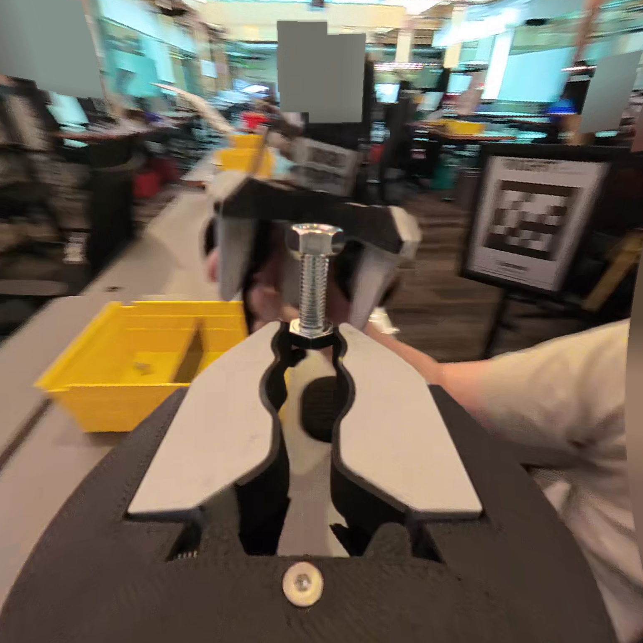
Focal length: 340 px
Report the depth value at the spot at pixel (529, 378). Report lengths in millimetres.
I'd estimate 345 millimetres.
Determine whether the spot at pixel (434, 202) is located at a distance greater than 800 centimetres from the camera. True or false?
false
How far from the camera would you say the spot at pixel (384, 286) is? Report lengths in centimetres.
It's 15.7 centimetres away.
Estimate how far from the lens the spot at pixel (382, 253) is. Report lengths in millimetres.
Depth: 160 millimetres.
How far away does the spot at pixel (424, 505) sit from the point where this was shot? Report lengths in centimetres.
Its depth is about 6.2 centimetres.
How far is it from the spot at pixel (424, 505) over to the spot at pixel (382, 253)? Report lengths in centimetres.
It comes to 11.8 centimetres.
